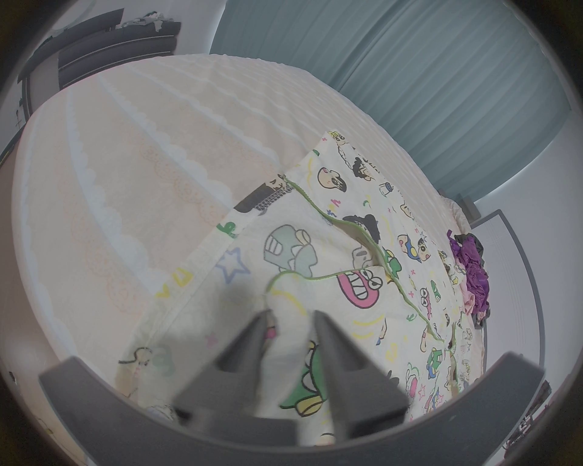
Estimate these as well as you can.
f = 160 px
what depth is the surface at (349, 101) at
I need it in mm.
757 mm.
What's the length of the vector from the surface at (192, 265) to the surface at (313, 155), in mm?
174 mm.
ok so the surface at (236, 217) and the surface at (279, 105), which one is further away from the camera in this shot
The surface at (279, 105).
Determine whether the surface at (313, 155) is positioned farther from the camera than the surface at (192, 265). Write 1 for yes and 0 for no.
1
Estimate the real-world distance between the surface at (349, 101) and the surface at (155, 296). I need it in mm.
1170 mm.
Give the depth of the surface at (283, 164) relative to the camera. I need it in mm.
164 mm.
Camera distance of the surface at (155, 296), in mm?
63 mm.
What's the straight distance from the surface at (283, 164) over to the surface at (279, 105), in mm?
187 mm.
